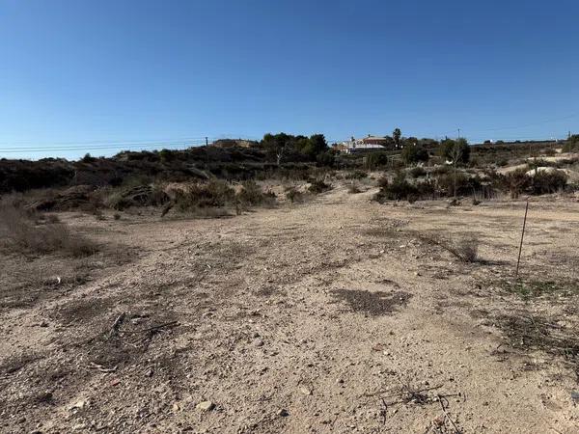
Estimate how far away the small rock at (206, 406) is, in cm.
383.7
